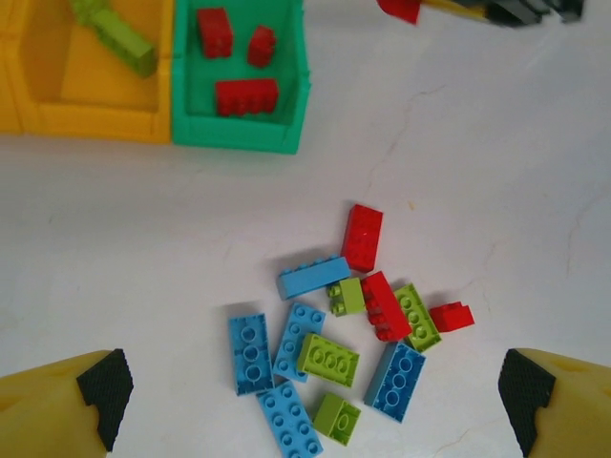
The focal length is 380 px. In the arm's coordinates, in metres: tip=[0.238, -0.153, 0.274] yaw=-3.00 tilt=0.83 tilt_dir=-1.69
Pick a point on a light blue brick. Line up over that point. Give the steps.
Light blue brick: at (312, 277)
Where the gripper would land: (236, 365)
Offset right in the image ≈ 0.064 m
Offset up in the image ≈ 0.076 m
Image right, in the arm's axes = (cos(yaw), sin(yaw)) = (cos(-3.00), sin(-3.00)) = (-0.990, -0.141)
Image up, in the arm's axes = (-sin(yaw), cos(yaw)) = (0.141, -0.990)
Move = offset right × image right + offset up × image up = 0.064 × (-0.990, -0.141) + 0.076 × (0.141, -0.990) = (-0.053, -0.084) m
New position = tip + move = (0.238, -0.153) + (-0.053, -0.084) = (0.185, -0.237) m
Length of the move = √((-0.053)² + (-0.084)²) = 0.099 m
Lined up before the move (within 0.02 m)? 0.099 ≥ 0.02, so no
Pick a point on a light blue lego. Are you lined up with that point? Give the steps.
Light blue lego: at (246, 329)
Where the gripper would land: (236, 365)
Offset right in the image ≈ 0.008 m
Offset up in the image ≈ 0.030 m
Image right, in the arm's axes = (cos(yaw), sin(yaw)) = (cos(-3.00), sin(-3.00)) = (-0.990, -0.141)
Image up, in the arm's axes = (-sin(yaw), cos(yaw)) = (0.141, -0.990)
Move = offset right × image right + offset up × image up = 0.008 × (-0.990, -0.141) + 0.030 × (0.141, -0.990) = (-0.004, -0.031) m
New position = tip + move = (0.238, -0.153) + (-0.004, -0.031) = (0.234, -0.184) m
Length of the move = √((-0.004)² + (-0.031)²) = 0.031 m
Lined up (within 0.02 m)? 0.031 ≥ 0.02, so no
